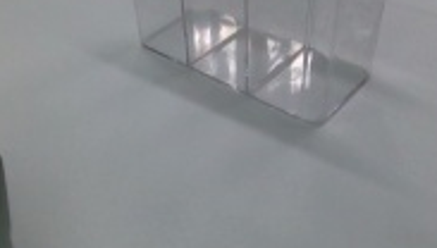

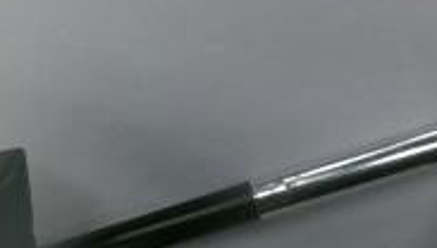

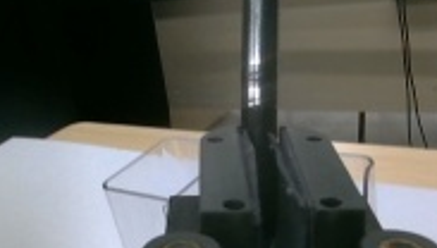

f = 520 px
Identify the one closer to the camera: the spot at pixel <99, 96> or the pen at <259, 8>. pen at <259, 8>
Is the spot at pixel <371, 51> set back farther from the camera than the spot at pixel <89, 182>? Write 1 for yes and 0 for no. 1
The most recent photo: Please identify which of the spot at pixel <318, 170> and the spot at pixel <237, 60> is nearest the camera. spot at pixel <318, 170>
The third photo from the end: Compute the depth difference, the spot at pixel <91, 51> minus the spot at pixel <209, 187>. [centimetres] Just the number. 8.6
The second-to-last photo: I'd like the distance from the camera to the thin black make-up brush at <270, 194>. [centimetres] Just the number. 10.4
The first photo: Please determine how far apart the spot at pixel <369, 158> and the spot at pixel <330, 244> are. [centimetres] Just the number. 5.2
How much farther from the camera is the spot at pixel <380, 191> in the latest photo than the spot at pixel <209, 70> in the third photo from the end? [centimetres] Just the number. 11.0
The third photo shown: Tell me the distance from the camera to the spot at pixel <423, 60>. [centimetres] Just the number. 144.8
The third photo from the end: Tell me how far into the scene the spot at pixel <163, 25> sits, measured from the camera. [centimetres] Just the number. 28.8
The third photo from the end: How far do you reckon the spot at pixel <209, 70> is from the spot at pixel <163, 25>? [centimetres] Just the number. 3.6
